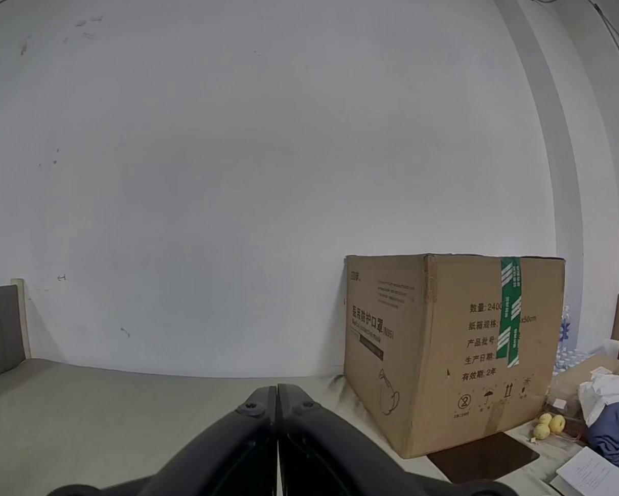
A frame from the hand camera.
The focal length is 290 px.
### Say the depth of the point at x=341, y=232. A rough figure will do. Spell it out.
One hundred nineteen centimetres

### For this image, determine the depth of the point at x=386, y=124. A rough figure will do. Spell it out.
One hundred twenty-four centimetres

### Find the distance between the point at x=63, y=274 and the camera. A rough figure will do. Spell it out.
Ninety-seven centimetres

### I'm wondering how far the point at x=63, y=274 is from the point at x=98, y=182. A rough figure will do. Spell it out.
Forty-four centimetres

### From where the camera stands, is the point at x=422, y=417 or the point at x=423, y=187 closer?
The point at x=422, y=417

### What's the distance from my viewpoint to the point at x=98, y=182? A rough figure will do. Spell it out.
One hundred one centimetres

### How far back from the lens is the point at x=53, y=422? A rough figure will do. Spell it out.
Fifty centimetres

